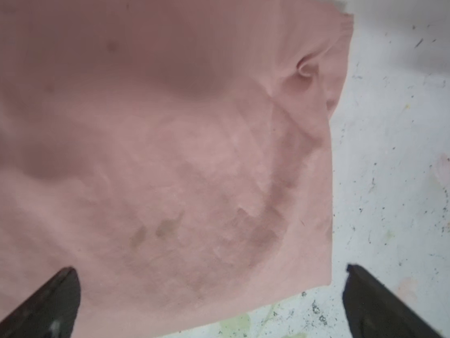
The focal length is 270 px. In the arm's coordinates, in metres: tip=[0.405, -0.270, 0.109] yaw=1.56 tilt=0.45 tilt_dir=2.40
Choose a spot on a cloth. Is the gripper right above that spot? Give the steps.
Cloth: at (87, 126)
Going straight down, the gripper lands at: (180, 218)
Error right in the image ≈ -0.043 m
Error up in the image ≈ 0.047 m
Image right, in the arm's axes = (cos(yaw), sin(yaw)) = (cos(1.56), sin(1.56)) = (0.011, 1.000)
Image up, in the arm's axes = (-sin(yaw), cos(yaw)) = (-1.000, 0.011)
Move = error right × image right + error up × image up = -0.043 × (0.011, 1.000) + 0.047 × (-1.000, 0.011) = (-0.047, -0.042) m
Target = tip + move = (0.405, -0.270) + (-0.047, -0.042) = (0.358, -0.312) m
Distance to move = √((-0.047)² + (-0.042)²) = 0.063 m
Lined up (within 0.02 m)? 0.063 ≥ 0.02, so no
